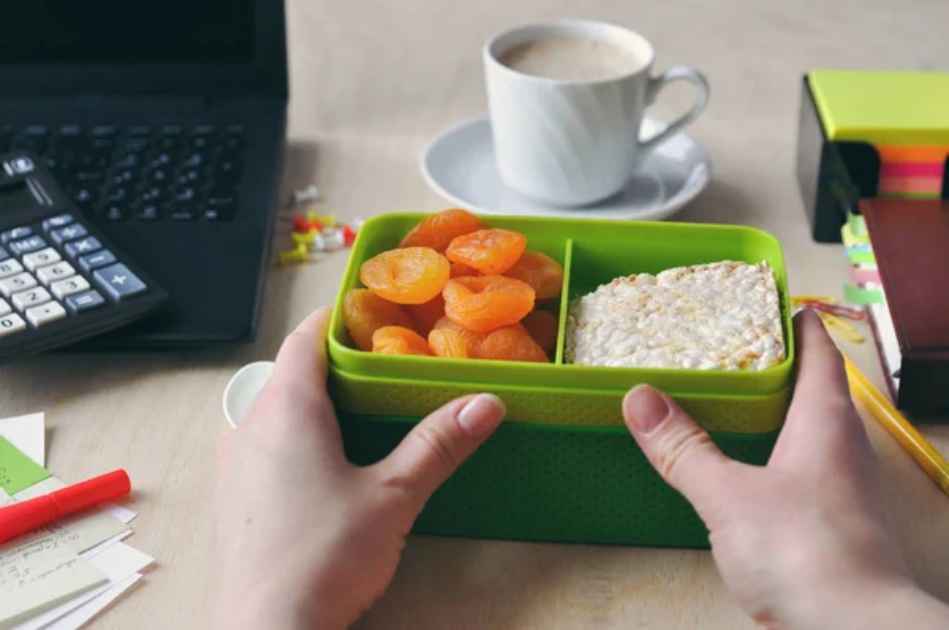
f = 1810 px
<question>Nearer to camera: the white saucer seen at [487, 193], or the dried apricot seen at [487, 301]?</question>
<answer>dried apricot</answer>
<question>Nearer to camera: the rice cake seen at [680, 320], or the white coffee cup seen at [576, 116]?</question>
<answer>rice cake</answer>
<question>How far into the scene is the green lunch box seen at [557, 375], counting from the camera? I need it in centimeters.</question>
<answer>66.1</answer>
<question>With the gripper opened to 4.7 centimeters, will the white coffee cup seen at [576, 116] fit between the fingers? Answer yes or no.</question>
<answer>no</answer>
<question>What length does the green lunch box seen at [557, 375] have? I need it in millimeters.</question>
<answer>171</answer>
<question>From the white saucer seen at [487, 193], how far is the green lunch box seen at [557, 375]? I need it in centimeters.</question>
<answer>30.6</answer>
